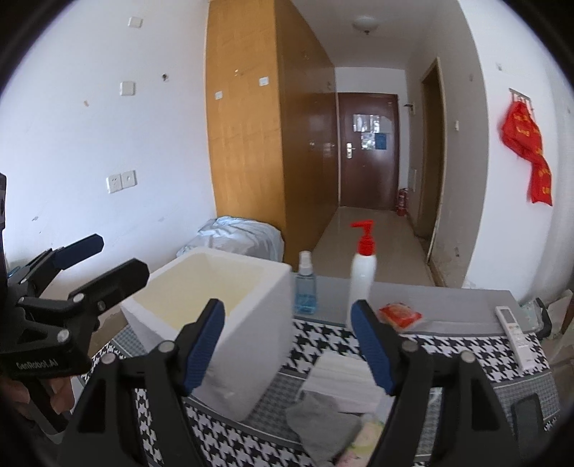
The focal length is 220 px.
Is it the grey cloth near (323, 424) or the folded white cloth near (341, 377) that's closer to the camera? grey cloth
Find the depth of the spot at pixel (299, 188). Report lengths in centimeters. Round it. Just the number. 169
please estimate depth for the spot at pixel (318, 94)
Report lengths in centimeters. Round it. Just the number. 199
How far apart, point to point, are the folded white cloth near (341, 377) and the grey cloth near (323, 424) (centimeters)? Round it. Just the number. 9
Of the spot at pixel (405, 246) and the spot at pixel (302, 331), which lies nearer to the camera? spot at pixel (302, 331)
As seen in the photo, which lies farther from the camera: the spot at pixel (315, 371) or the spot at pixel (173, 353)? spot at pixel (315, 371)
